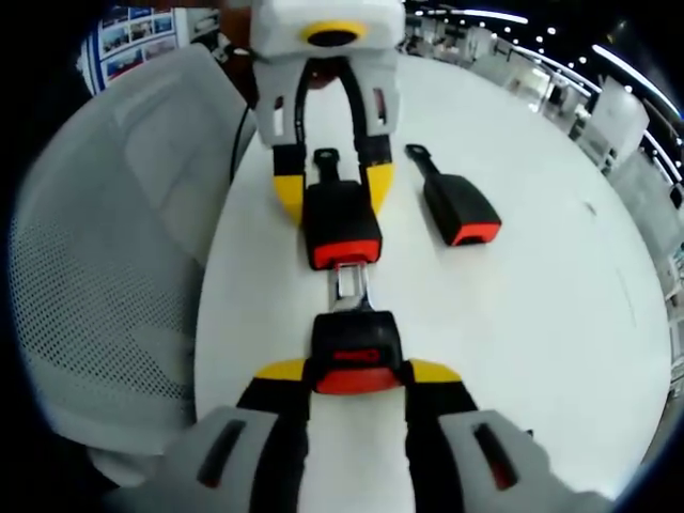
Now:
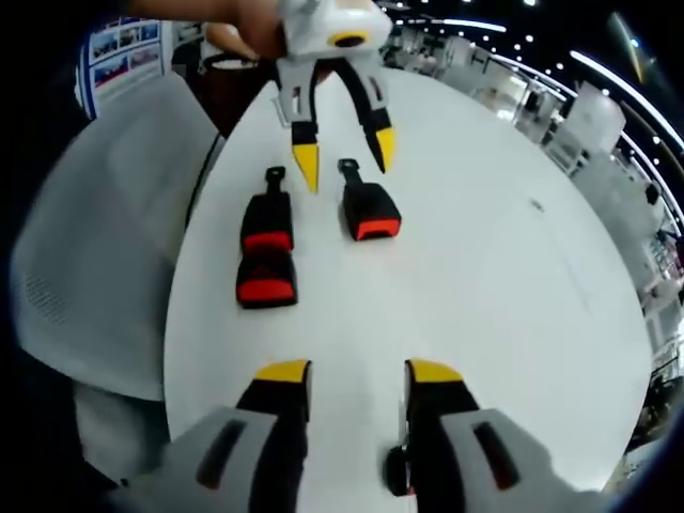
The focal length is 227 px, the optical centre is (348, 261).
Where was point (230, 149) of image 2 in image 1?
hidden
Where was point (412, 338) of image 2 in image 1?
[511, 366]
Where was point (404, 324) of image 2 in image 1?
[505, 350]
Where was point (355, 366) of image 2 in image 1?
hidden
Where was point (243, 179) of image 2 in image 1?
hidden
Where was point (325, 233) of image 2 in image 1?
[409, 236]
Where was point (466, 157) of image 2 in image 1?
[523, 152]
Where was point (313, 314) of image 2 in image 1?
[409, 347]
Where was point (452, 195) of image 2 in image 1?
[524, 194]
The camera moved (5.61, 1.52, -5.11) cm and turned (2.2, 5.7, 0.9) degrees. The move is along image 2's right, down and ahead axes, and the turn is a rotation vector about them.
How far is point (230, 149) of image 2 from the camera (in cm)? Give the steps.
Match in image 1: hidden, so can't triangulate
Estimated depth: about 32.8 cm
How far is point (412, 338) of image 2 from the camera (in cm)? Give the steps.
Match in image 1: (511, 366)
Lens distortion: too large to triangulate
Estimated depth: about 18.4 cm
